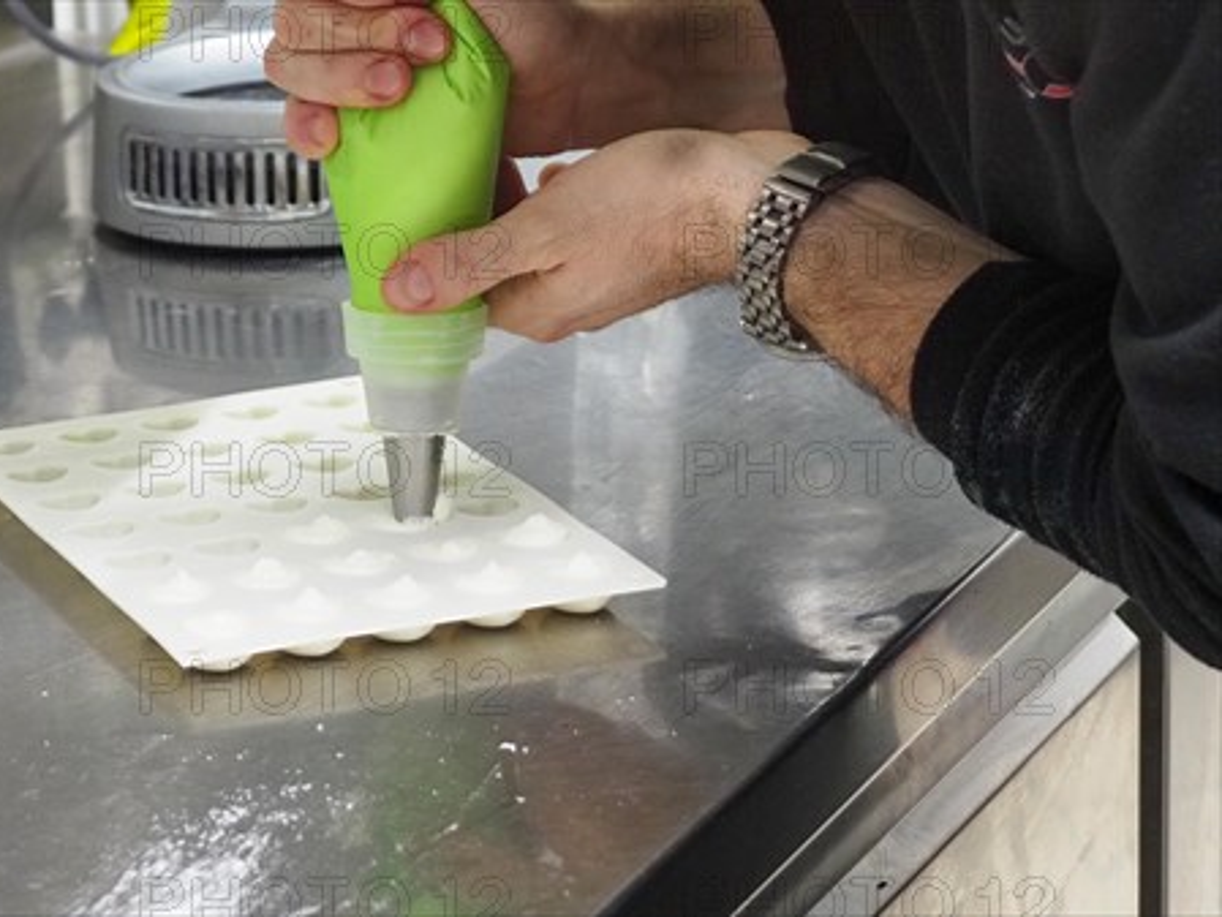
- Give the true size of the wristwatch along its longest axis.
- approximately 7 cm
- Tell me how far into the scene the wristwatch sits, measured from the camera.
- approximately 134 cm
